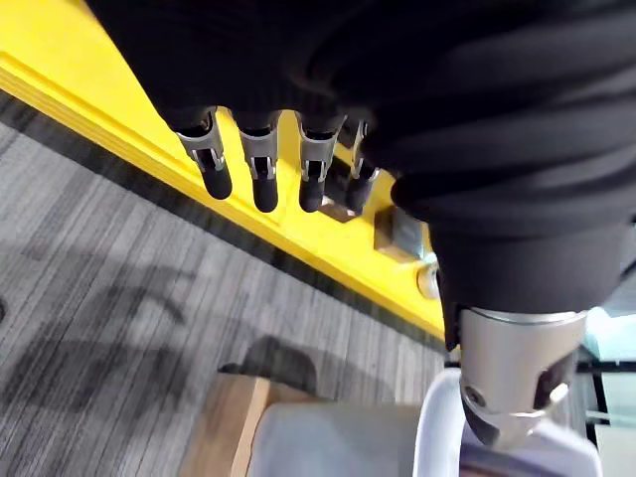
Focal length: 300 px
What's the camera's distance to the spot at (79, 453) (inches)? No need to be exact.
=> 18 in
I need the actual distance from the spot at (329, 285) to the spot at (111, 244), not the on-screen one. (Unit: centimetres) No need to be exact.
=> 50 cm
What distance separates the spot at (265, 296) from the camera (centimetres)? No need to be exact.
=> 70 cm
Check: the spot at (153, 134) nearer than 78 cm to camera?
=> yes
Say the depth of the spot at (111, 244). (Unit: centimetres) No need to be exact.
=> 55 cm
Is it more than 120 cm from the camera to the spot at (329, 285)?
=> no
